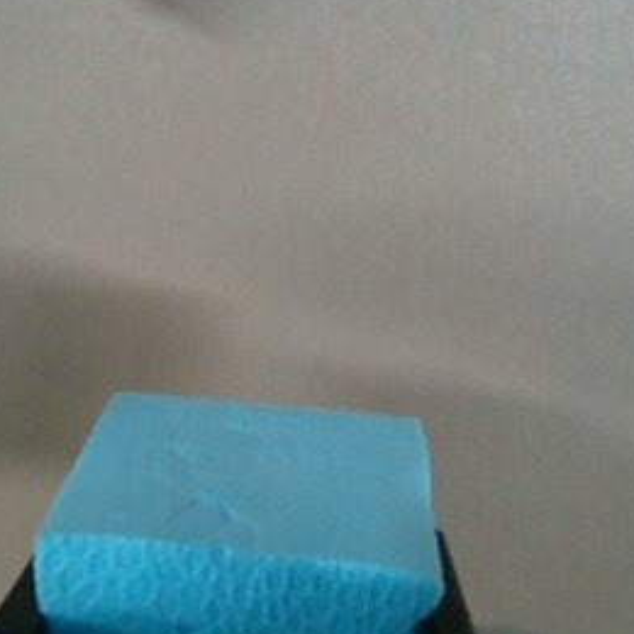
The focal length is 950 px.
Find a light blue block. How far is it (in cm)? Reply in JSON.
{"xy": [240, 579], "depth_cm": 12.5}
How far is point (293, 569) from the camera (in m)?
0.125
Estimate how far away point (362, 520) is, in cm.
13.7
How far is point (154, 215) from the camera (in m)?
0.262
